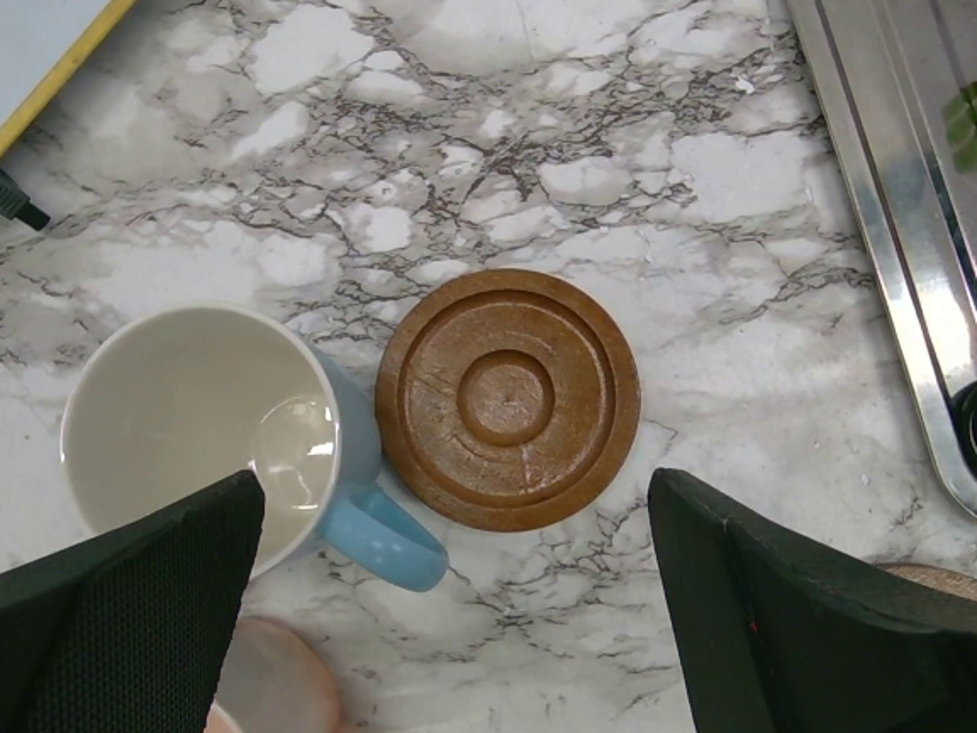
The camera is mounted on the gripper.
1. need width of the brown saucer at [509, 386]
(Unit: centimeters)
Best guess: 10.8 cm.
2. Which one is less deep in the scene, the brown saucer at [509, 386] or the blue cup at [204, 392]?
The blue cup is in front.
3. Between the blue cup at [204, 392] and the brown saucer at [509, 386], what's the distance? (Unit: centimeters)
It comes to 11.9 cm.
